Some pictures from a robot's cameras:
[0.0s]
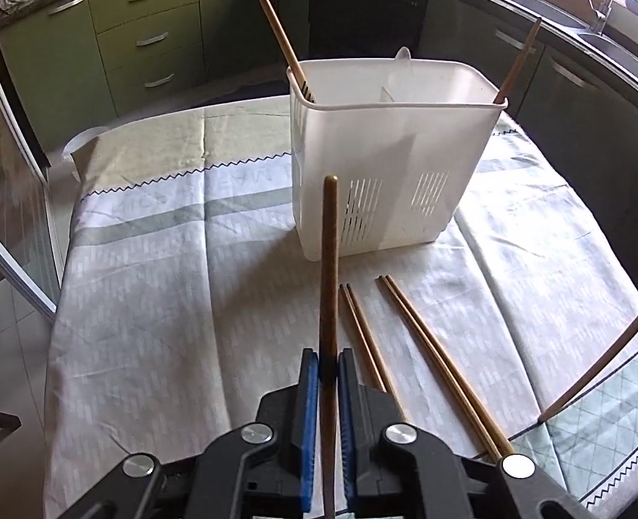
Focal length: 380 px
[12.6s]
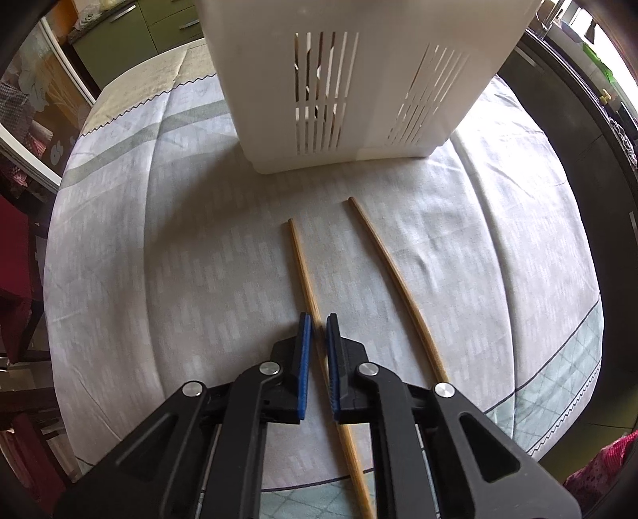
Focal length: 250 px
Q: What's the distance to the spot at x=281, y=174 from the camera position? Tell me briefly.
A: Estimated at 14.8 centimetres.
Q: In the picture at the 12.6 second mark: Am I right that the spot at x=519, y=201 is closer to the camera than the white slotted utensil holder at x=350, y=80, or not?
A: No.
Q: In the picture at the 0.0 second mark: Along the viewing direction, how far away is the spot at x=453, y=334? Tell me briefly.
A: About 29.1 centimetres.
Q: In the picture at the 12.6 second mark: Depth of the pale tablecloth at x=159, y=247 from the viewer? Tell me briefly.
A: It's roughly 13.4 centimetres from the lens.
